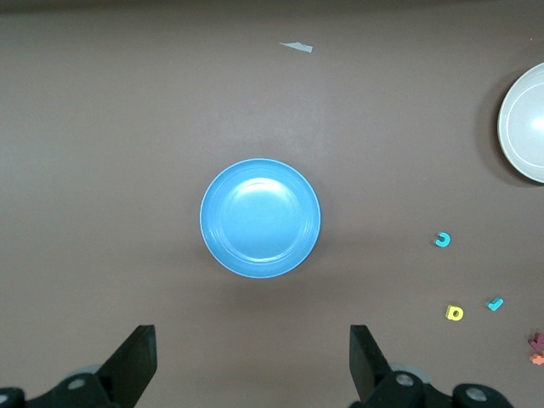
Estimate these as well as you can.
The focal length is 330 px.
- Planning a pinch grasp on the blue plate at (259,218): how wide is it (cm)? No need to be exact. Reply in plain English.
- The blue plate at (259,218) is roughly 20 cm across.
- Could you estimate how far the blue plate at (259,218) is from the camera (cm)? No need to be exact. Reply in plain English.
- The distance between the lens and the blue plate at (259,218) is 56 cm.
